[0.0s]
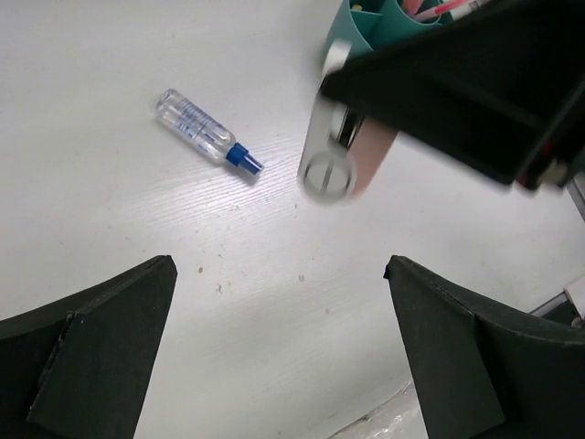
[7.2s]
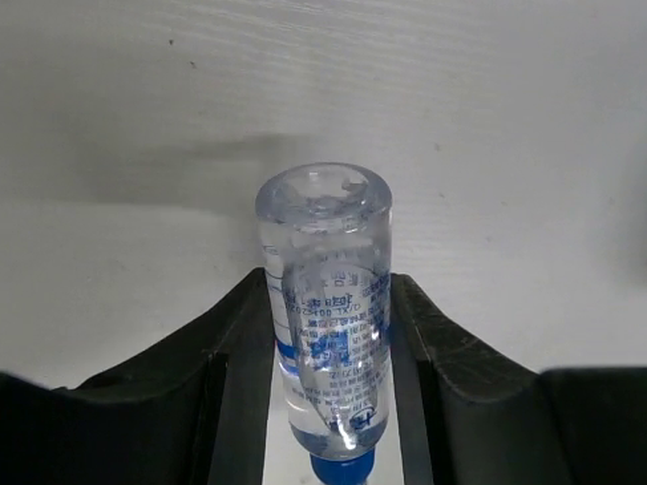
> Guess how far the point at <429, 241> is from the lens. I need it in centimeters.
It's 19.5cm away.
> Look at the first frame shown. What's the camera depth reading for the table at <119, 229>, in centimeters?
35.4cm.
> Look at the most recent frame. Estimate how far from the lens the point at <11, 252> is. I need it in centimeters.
Around 14.5cm.
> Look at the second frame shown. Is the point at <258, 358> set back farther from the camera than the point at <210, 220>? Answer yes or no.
no
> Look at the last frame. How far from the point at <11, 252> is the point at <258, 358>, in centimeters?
I'd say 8.1cm.
